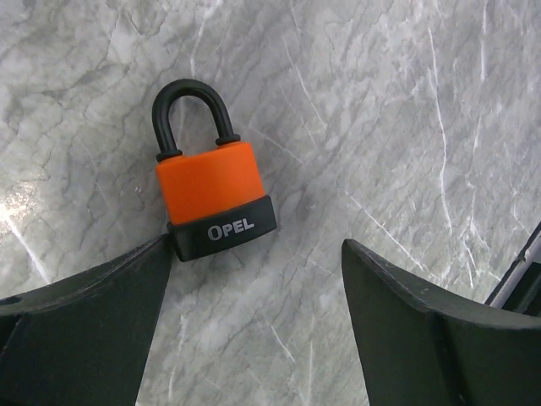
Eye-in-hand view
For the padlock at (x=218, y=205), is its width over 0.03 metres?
yes
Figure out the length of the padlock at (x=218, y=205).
approx. 7.3 centimetres
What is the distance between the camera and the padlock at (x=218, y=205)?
approx. 13.8 centimetres
